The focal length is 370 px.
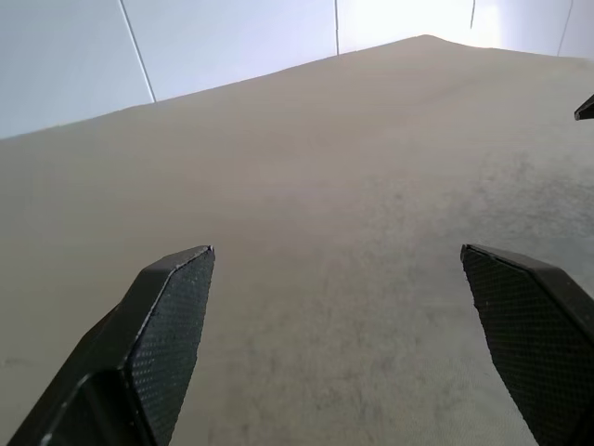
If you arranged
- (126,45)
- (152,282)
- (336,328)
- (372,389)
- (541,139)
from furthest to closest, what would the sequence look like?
(126,45) > (541,139) > (336,328) > (372,389) > (152,282)

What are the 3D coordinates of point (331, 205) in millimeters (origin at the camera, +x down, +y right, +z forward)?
(-16, 27, 302)

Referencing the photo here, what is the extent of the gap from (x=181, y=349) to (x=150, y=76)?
59.4cm

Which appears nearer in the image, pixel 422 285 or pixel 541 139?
pixel 422 285

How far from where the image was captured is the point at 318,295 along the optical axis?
22.5 cm

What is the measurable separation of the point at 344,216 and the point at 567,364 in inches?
8.99

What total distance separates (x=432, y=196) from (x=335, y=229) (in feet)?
0.288

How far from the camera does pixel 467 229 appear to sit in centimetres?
25.8

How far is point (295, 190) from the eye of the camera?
327 mm

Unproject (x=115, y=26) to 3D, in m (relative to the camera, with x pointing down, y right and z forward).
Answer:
(-0.285, -0.263, 0.518)

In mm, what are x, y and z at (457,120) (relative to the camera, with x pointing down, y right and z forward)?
(-119, 180, 414)

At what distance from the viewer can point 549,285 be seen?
0.229ft

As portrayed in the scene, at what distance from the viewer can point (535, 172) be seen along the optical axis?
12.18 inches

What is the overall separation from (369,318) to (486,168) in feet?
0.661

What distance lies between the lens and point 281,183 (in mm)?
340

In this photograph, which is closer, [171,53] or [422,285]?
[422,285]

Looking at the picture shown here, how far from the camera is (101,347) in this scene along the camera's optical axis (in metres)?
0.060

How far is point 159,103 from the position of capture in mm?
614

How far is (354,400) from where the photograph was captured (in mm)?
169

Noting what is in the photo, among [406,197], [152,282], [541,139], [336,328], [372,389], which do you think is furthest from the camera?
[541,139]

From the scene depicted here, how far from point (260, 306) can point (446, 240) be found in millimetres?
134

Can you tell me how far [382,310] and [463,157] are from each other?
0.682ft
